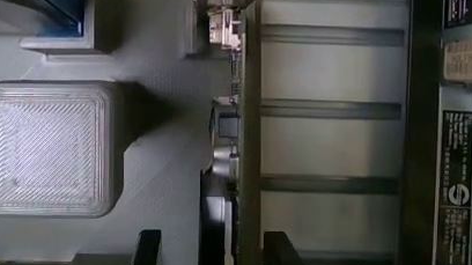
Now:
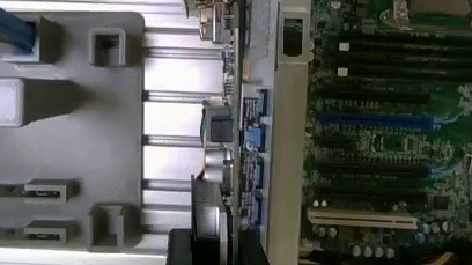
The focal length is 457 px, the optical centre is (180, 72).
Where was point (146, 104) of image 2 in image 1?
[264, 122]
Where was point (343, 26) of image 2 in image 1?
out of view
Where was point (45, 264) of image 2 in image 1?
out of view
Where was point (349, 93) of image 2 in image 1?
out of view
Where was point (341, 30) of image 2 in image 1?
out of view
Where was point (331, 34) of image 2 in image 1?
out of view
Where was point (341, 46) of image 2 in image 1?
out of view
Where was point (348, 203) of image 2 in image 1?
out of view
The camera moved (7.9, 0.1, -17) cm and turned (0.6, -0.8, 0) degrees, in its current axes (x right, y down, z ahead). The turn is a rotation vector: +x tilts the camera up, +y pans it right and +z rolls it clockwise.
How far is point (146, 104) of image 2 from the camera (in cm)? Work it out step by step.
Same point in image 1: (264, 122)
Lens distortion: small
With the camera's turn undone = (264, 122) rotated by (-0.6, 0.8, 0) degrees = (271, 127)
Shift in x = 271 - 146 = 125 px
Pixels from centre = 271 - 180 = 91 px
Depth = (focal length × move right - pixels from centre × move ahead) / shift = (457 × 7.9 - 91 × (-17)) / 125 = (3610.3 - (-1547)) / 125 = 5157.3 / 125 = 41.3 cm
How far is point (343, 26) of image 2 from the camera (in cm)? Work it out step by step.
Same point in image 1: out of view, so can't triangulate
Depth by eye ≈ 38.6 cm
